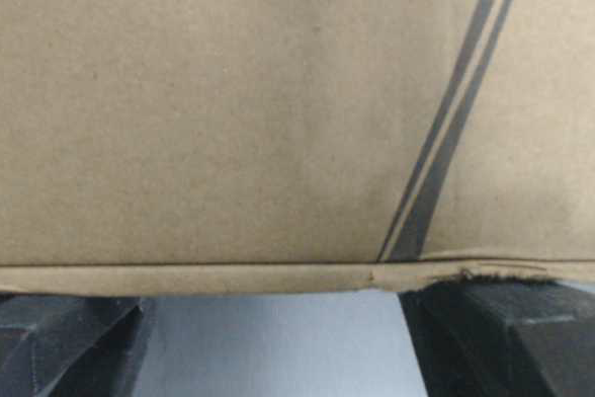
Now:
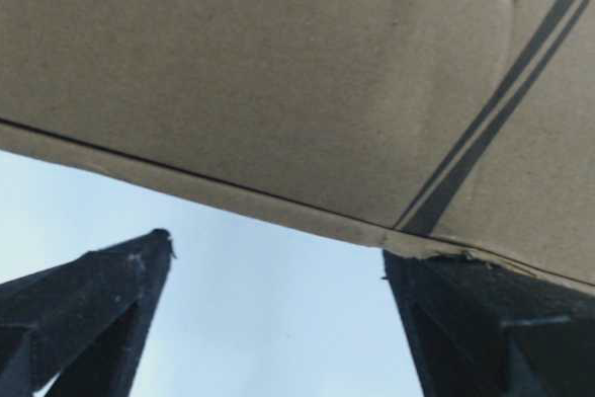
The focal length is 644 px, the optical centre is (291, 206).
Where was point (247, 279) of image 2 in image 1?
out of view
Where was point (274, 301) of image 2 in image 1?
out of view
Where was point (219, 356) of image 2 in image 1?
out of view
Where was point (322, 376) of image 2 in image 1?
out of view
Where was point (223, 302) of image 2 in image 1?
out of view
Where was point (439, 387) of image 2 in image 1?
on the gripper
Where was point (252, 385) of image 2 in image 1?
out of view
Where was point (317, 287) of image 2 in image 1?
out of view
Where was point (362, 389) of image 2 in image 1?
out of view
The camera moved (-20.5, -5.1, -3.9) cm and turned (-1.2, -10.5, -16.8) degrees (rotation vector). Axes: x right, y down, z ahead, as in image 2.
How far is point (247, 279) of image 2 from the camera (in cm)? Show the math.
In image 1: out of view, so can't triangulate
Depth by eye ≈ 25.4 cm
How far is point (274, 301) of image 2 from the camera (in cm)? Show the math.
In image 1: out of view, so can't triangulate
Depth by eye ≈ 25.4 cm
